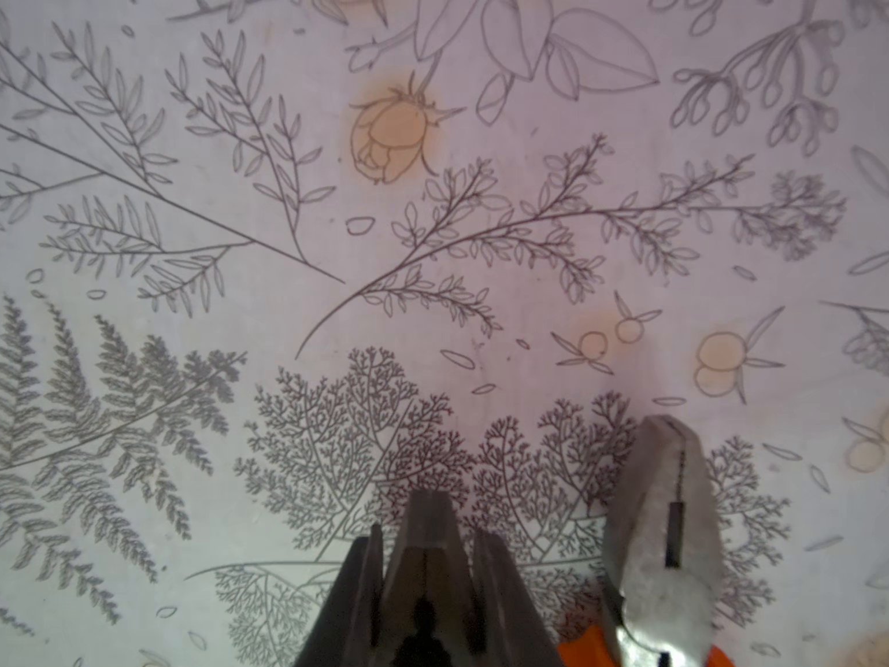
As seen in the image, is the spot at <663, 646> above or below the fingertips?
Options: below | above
below
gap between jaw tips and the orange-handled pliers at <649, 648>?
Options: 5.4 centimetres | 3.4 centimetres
5.4 centimetres
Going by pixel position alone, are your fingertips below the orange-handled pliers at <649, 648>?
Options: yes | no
no
